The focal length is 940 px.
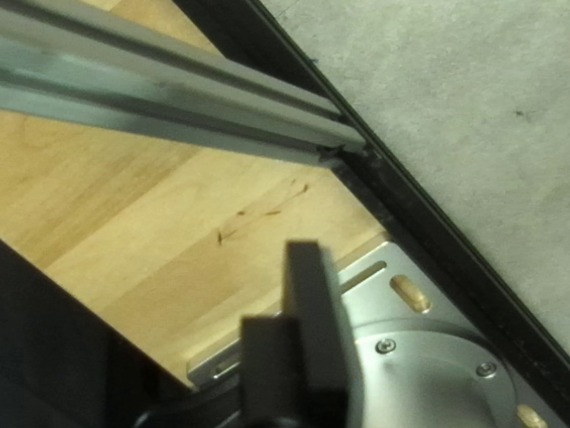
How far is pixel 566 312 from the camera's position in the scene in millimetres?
479

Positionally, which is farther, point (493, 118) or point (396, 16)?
point (493, 118)

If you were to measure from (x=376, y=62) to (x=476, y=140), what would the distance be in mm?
61

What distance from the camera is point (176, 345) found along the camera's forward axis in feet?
1.528

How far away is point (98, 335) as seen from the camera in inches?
18.38

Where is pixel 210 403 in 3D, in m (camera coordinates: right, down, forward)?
(-0.037, 0.095, 0.464)

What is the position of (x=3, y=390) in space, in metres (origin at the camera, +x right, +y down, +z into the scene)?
(-0.154, 0.097, 0.500)

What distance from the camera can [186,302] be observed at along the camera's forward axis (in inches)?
17.75

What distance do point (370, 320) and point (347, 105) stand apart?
0.120 meters

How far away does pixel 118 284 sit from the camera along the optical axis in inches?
17.30

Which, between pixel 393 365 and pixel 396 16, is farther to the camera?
pixel 393 365

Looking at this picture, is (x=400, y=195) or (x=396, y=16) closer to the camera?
(x=396, y=16)

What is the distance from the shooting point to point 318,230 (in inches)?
17.11

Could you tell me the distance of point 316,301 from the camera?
12.8cm

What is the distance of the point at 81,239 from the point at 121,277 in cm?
2.9

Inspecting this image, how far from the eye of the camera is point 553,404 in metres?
0.495

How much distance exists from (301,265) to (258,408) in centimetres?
2.7

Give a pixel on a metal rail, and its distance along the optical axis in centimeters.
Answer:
(1, 38), 16.5 centimeters
